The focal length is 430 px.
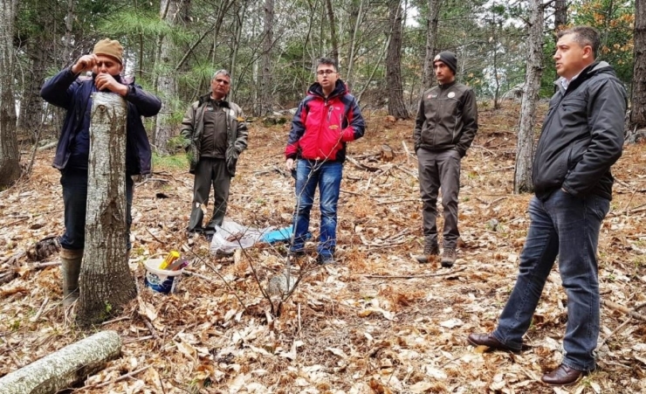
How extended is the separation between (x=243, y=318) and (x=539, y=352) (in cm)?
234

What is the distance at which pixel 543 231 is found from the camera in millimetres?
2832

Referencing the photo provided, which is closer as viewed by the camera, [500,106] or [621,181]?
[621,181]

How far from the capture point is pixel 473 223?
639cm

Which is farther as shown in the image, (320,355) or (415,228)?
(415,228)

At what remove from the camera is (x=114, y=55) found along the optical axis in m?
3.56

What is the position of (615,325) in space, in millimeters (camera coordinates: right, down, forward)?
(2269, 997, 3328)

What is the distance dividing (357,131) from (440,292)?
6.55 ft

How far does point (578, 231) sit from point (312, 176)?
9.88 ft

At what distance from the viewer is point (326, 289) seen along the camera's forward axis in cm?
434

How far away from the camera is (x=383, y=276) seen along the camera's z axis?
15.0 ft

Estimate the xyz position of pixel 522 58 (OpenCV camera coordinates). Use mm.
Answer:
(12843, -8881, 27578)

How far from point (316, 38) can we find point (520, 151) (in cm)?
1249

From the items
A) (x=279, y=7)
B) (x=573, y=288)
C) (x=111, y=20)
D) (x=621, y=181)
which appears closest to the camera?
(x=573, y=288)

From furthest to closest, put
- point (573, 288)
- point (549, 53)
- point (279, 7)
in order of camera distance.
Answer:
point (279, 7) → point (549, 53) → point (573, 288)

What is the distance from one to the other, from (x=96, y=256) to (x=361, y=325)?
2286mm

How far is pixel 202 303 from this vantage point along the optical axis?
4.04 m

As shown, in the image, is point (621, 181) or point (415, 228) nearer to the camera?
point (415, 228)

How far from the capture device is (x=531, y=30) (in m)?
6.71

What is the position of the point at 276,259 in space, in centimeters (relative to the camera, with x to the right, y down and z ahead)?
(-55, 74, 503)

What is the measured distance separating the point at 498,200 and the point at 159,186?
643cm

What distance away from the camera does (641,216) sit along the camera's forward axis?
5.76 m

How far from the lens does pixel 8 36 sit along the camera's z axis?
7.88 metres
